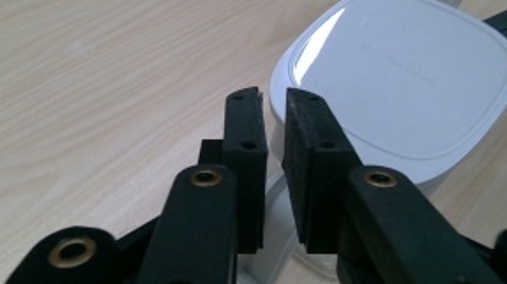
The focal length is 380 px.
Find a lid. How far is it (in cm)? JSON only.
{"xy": [412, 69], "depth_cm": 14.0}
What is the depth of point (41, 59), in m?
0.306
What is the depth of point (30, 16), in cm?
34.0
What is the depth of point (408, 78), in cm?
13.8
